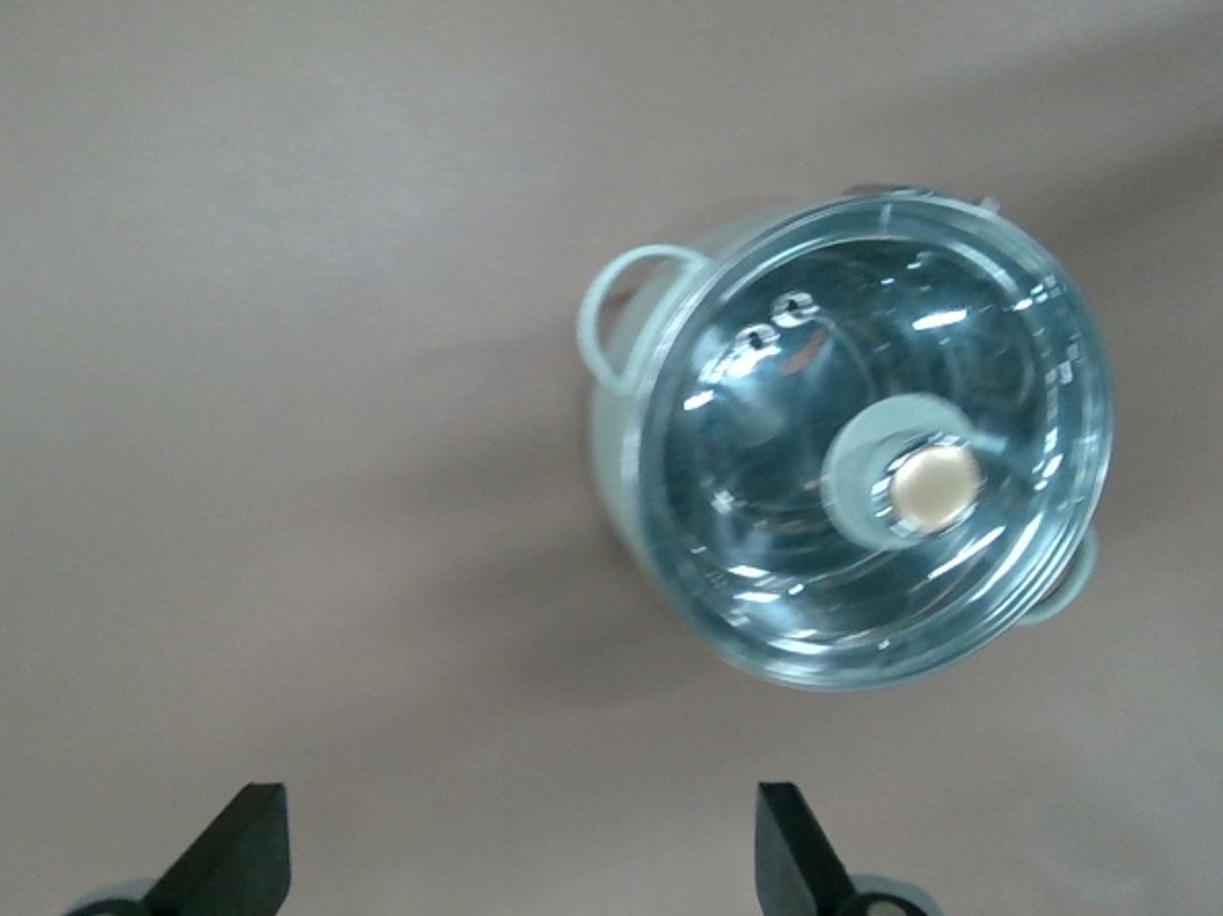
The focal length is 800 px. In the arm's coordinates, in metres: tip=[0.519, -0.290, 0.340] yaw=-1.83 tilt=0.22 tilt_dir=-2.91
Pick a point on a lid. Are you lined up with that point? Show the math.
Lid: pixel (875, 445)
Spot straight below the gripper: (495, 443)
Error right in the image ≈ 0.158 m
Error up in the image ≈ 0.031 m
Image right, in the arm's axes = (cos(yaw), sin(yaw)) = (cos(-1.83), sin(-1.83)) = (-0.256, -0.967)
Image up, in the arm's axes = (-sin(yaw), cos(yaw)) = (0.967, -0.256)
Move = error right · image right + error up · image up = 0.158 · (-0.256, -0.967) + 0.031 · (0.967, -0.256) = (-0.010, -0.161) m
Goal = tip + move = (0.519, -0.290) + (-0.010, -0.161) = (0.509, -0.451) m
Length of the move = √((-0.010)² + (-0.161)²) = 0.161 m
Lined up (within 0.02 m)? 0.161 ≥ 0.02, so no
